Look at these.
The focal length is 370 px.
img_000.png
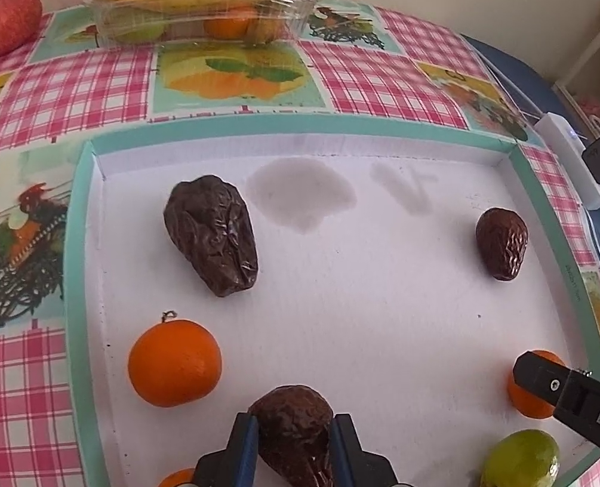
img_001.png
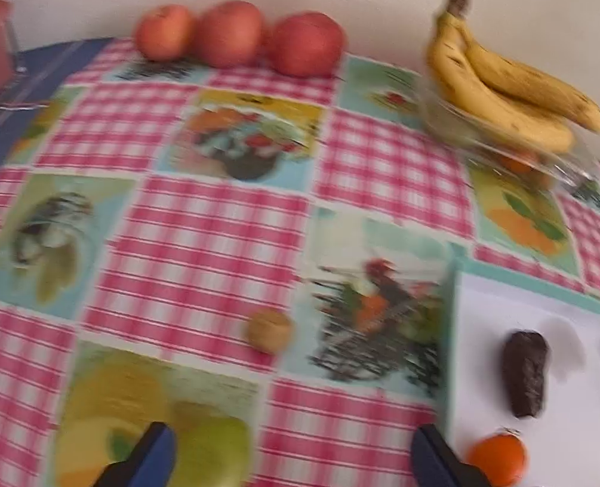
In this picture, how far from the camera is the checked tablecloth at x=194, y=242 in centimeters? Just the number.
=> 23.0
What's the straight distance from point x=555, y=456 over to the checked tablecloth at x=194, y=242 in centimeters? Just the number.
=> 28.5
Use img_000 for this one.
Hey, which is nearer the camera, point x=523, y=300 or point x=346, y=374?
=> point x=346, y=374
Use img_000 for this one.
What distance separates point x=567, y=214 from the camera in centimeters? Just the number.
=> 27.9
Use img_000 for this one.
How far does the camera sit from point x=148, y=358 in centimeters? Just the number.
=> 11.4
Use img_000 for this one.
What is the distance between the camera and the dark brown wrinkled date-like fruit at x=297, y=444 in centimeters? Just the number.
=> 11.5
